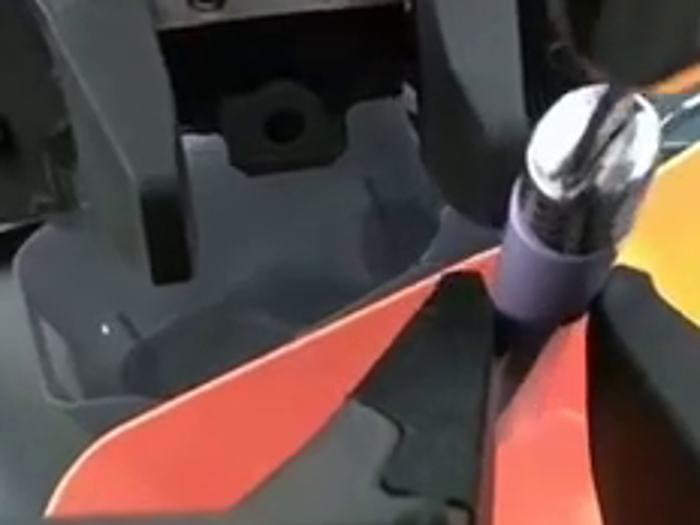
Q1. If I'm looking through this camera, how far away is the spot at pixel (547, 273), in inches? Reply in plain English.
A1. The range from the camera to the spot at pixel (547, 273) is 3.6 inches.

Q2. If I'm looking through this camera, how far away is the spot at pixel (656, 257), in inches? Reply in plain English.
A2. The range from the camera to the spot at pixel (656, 257) is 14.6 inches.

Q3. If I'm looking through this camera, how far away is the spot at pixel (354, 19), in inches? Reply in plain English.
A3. The range from the camera to the spot at pixel (354, 19) is 6.8 inches.

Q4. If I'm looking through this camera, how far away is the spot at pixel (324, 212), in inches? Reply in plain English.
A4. The range from the camera to the spot at pixel (324, 212) is 20.9 inches.

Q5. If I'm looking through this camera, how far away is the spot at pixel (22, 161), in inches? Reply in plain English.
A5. The range from the camera to the spot at pixel (22, 161) is 6.2 inches.

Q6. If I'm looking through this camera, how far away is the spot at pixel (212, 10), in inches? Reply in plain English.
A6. The range from the camera to the spot at pixel (212, 10) is 6.4 inches.

